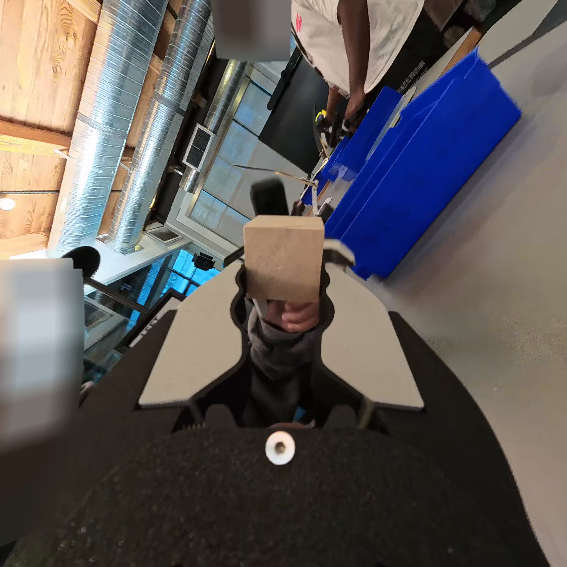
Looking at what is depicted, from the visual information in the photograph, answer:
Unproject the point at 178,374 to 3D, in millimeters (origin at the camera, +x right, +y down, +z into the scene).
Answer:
(-30, 26, 68)

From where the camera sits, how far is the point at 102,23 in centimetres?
198.4

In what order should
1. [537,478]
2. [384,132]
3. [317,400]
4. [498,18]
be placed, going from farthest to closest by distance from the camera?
[498,18]
[384,132]
[537,478]
[317,400]

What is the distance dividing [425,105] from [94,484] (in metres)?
0.577

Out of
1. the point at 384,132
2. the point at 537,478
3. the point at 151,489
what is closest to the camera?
the point at 151,489

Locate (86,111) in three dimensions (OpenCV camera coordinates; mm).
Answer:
(-1862, -1625, 2244)

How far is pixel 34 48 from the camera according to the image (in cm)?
203.2

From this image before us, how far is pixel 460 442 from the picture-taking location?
5.4cm

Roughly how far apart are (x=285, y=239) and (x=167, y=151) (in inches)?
155.34

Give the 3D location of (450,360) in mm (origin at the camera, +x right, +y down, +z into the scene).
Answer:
(150, 69, 214)

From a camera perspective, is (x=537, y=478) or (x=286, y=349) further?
(x=286, y=349)

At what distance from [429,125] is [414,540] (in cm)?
39.3

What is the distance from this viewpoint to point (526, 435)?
0.144 metres

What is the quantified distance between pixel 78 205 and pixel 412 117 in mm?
3285

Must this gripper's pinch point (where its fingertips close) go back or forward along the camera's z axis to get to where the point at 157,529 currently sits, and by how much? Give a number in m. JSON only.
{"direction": "back", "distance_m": 0.104}

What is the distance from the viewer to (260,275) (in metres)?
0.119

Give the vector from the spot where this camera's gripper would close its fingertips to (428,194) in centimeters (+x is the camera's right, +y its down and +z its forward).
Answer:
(20.6, -11.6, 19.2)

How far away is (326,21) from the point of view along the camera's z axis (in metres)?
0.954

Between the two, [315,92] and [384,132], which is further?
[315,92]

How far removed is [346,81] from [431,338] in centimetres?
127.6

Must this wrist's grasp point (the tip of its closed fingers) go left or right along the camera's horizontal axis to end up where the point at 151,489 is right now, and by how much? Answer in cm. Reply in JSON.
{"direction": "left", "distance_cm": 2.4}

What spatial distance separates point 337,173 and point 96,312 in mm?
4071

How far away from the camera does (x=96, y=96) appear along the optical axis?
218.1 cm

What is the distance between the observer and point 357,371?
2.74 inches

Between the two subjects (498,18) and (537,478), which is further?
(498,18)

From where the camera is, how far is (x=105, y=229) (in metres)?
3.642

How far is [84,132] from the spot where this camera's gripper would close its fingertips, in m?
3.247
